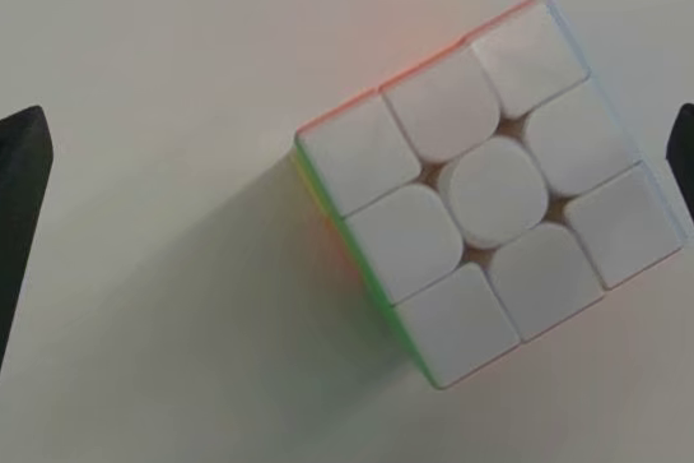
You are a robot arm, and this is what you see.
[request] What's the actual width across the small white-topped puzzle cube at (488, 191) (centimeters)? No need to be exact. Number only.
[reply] 6
